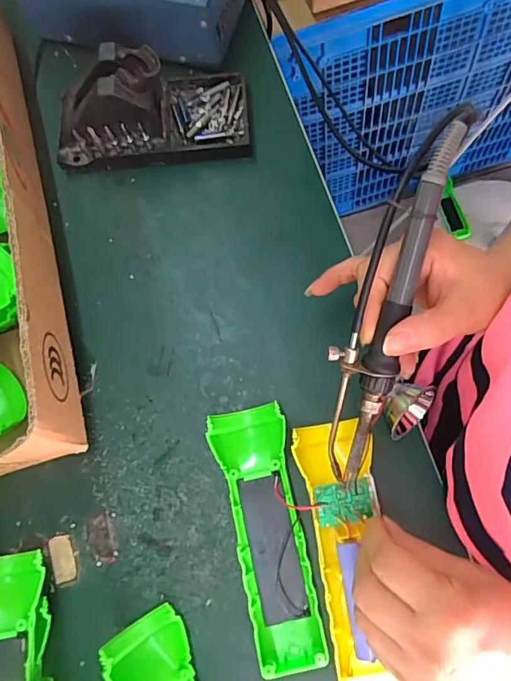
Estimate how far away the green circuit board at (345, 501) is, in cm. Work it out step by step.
Edge pixels: (315, 511), (377, 496)
Real size ≈ 4.0 cm
Size in the image = sqrt((377 - 315)^2 + (511 - 496)^2) = 64 px
Focal length ≈ 500 px
Depth = focal length * real size / size in the image = 500 * 4.0 / 64 = 31.2 cm
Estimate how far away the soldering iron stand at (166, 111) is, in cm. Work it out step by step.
Edge pixels: (61, 110), (248, 94)
Real size ≈ 15.0 cm
Size in the image = sqrt((248 - 61)^2 + (110 - 94)^2) = 188 px
Depth = focal length * real size / size in the image = 500 * 15.0 / 188 = 39.9 cm
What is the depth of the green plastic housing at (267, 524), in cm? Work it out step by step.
Edge pixels: (243, 409), (301, 673)
Real size ≈ 17.8 cm
Size in the image = sqrt((301 - 243)^2 + (673 - 409)^2) = 270 px
Depth = focal length * real size / size in the image = 500 * 17.8 / 270 = 33.0 cm
